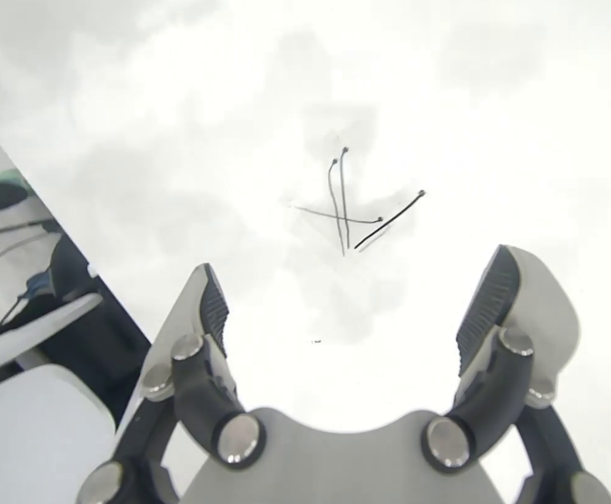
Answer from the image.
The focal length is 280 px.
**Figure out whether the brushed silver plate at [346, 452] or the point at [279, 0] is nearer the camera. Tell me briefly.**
The brushed silver plate at [346, 452] is nearer the lens.

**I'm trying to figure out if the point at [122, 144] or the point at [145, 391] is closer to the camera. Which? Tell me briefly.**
The point at [145, 391] sits closer.

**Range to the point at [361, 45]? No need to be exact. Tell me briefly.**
222 millimetres, roughly.

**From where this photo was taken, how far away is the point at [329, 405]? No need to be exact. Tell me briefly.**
Looks like 358 millimetres.

